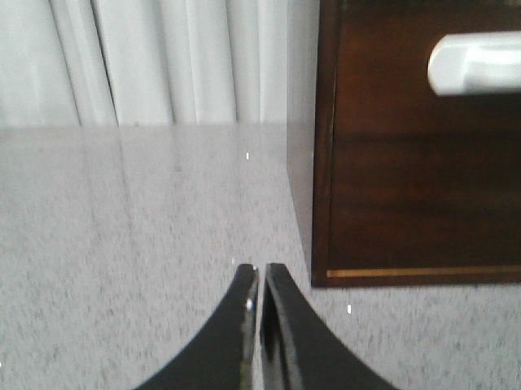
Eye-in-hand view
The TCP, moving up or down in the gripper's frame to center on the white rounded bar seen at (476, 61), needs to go 53 mm up.
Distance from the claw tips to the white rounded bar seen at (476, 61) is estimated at 202 mm.
